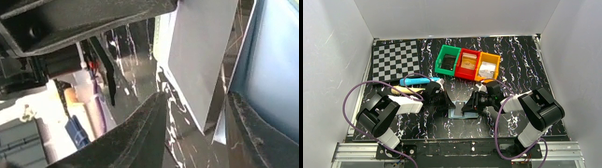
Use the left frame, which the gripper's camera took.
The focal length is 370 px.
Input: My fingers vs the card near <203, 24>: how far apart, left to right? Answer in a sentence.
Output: Compared with the fingertips, the card near <203, 24> sits off to the side by 0.3 centimeters to the right.
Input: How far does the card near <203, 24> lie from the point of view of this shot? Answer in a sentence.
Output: Looking through the camera, the card near <203, 24> is about 15.6 centimeters away.
